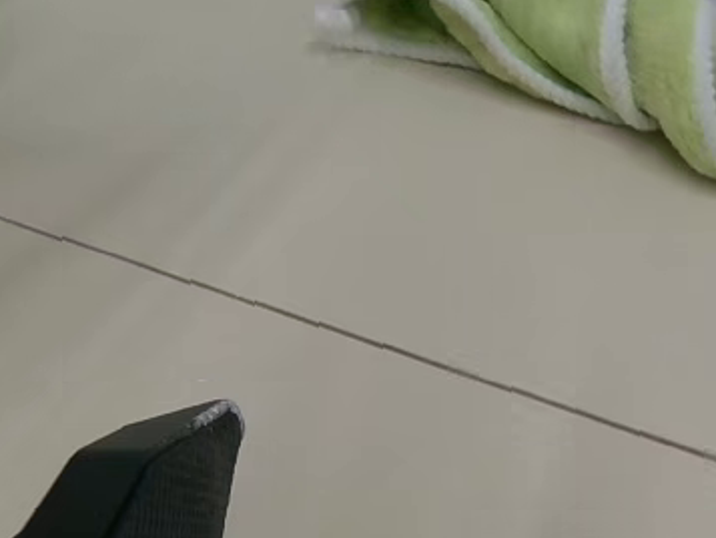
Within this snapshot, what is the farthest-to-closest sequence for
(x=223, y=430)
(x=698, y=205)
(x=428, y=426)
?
(x=698, y=205)
(x=428, y=426)
(x=223, y=430)

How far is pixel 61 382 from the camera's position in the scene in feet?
0.728

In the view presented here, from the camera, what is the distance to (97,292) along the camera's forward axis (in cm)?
25.1

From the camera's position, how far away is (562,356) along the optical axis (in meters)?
0.245

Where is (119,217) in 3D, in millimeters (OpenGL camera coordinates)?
(-81, 17, -281)

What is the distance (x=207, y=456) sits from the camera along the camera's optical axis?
0.089 meters

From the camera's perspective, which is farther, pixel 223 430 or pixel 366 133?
pixel 366 133

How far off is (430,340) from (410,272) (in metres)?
0.033

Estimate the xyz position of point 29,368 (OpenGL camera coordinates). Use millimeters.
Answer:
(-91, -28, -225)

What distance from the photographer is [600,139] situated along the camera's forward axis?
352mm

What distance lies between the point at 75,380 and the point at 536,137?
21.8 centimetres

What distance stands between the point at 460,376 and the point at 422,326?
0.078ft

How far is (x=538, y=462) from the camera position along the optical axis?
21.1cm

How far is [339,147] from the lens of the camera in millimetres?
329

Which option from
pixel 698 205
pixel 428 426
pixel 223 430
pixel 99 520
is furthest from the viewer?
pixel 698 205

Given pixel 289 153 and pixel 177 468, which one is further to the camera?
pixel 289 153

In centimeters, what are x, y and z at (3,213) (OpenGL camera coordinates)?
(-11.9, 1.8, -28.0)

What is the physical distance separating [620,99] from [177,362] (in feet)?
0.764

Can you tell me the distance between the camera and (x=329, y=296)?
25.8cm

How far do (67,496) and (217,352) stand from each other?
0.547ft

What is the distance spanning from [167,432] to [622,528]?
0.508 feet

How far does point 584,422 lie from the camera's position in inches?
8.81

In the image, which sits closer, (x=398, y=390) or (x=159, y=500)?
(x=159, y=500)
